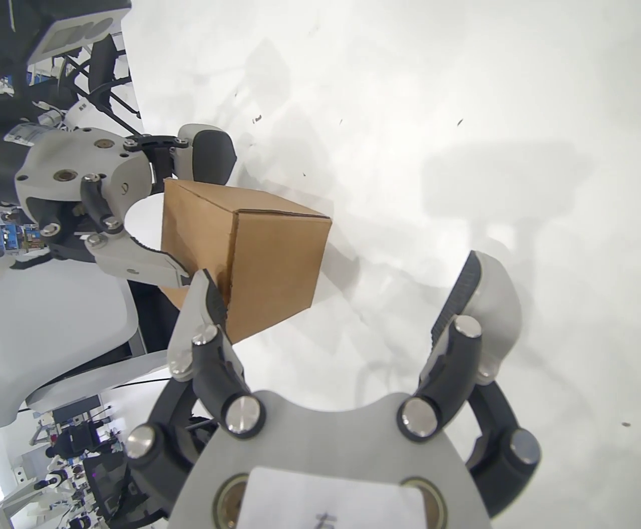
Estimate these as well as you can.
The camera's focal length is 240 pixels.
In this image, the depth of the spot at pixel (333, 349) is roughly 18.3 cm.
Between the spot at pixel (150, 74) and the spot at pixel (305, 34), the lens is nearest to the spot at pixel (305, 34).
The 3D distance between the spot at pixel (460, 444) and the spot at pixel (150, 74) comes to 52.5 cm.
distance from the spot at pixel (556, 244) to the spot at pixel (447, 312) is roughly 7.0 cm
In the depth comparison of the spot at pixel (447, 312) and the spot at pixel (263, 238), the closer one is the spot at pixel (447, 312).
